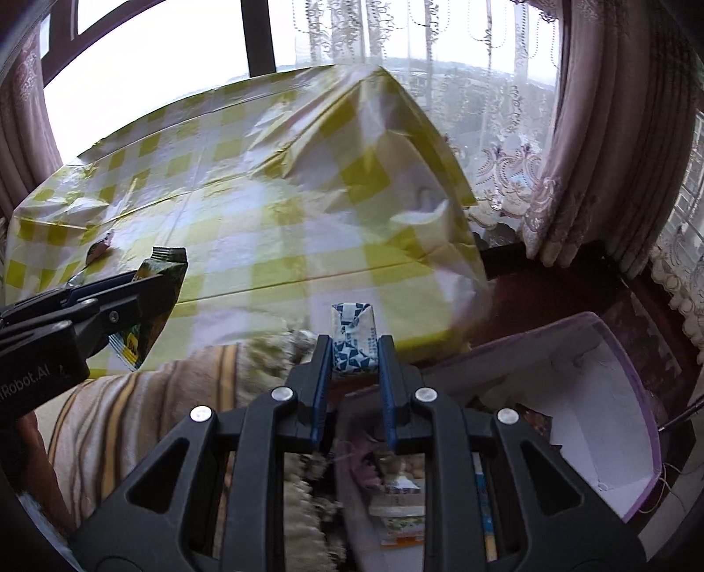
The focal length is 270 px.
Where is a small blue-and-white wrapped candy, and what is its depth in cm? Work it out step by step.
Location: (353, 336)
Edge pixels: (332, 339), (377, 335)
Size in pixels = sqrt((377 - 332)**2 + (339 - 335)**2) = 45 px
Physical size ~ 2.0 cm
Depth = focal length * physical size / size in pixels = 270 * 2.0 / 45 = 12.0 cm
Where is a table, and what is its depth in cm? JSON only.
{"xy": [273, 211], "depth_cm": 32.4}
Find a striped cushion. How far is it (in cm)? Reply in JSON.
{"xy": [145, 396], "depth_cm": 11.5}
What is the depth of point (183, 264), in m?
0.118
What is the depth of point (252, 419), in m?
0.066
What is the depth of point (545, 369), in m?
0.294
